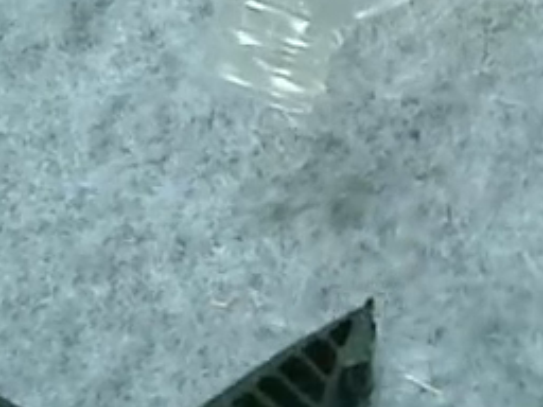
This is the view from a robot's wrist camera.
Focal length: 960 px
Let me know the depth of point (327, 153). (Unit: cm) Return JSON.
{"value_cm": 15.8}
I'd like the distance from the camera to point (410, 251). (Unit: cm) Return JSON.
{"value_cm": 14.9}
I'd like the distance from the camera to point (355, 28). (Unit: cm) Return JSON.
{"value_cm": 15.9}
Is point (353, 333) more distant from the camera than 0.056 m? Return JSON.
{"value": true}
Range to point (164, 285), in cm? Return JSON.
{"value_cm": 17.1}
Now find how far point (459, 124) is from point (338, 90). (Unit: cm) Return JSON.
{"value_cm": 2.3}
